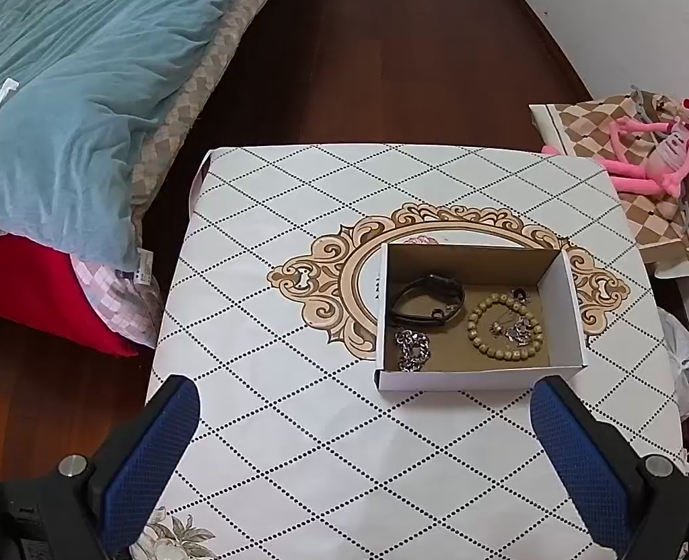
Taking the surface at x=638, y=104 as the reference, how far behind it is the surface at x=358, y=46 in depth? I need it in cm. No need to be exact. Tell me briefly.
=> by 66 cm
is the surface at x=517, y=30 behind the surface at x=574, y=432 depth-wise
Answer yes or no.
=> Yes.
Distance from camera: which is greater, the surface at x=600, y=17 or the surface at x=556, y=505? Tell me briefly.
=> My answer is the surface at x=600, y=17.
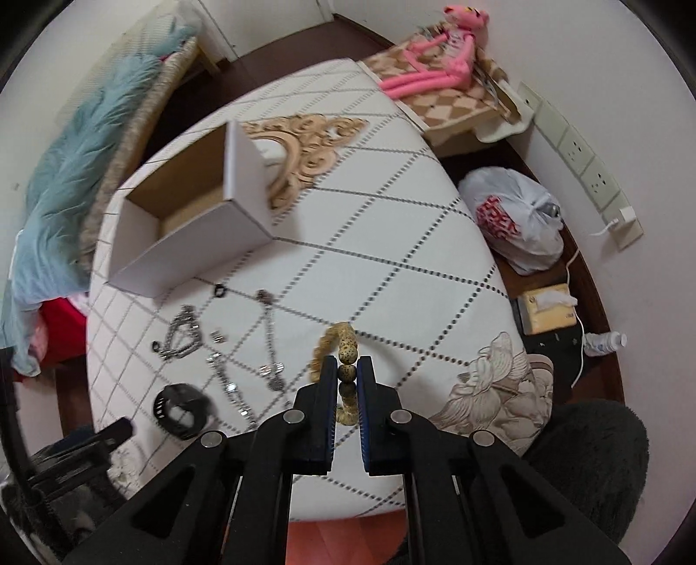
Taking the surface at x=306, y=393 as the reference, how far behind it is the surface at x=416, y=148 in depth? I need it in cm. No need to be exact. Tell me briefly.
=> by 13 cm
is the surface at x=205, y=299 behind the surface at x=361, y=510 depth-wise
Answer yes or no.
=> Yes.
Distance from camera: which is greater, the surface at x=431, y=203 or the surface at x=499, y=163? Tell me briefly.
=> My answer is the surface at x=499, y=163.
